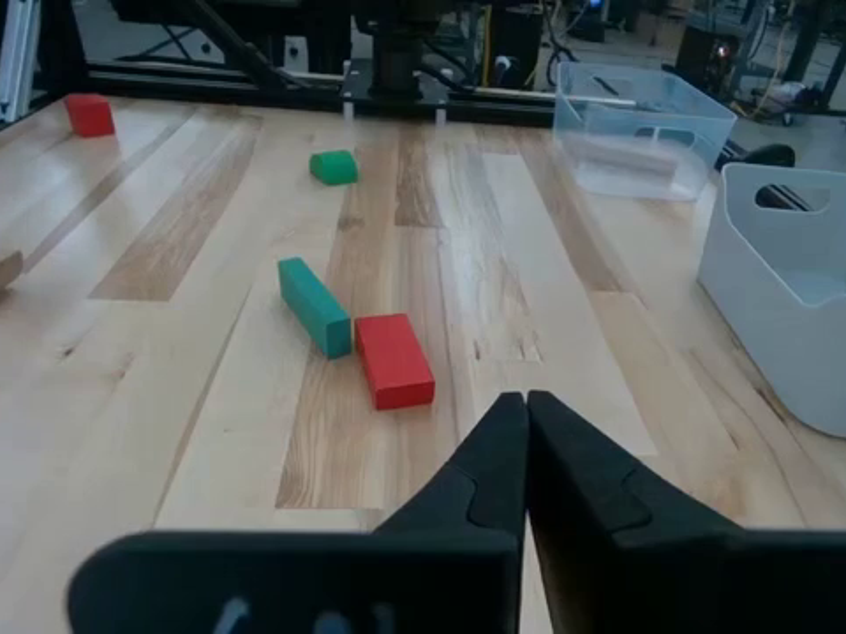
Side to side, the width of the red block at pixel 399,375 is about 3.2 cm.
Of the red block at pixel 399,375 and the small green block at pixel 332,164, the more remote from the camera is the small green block.
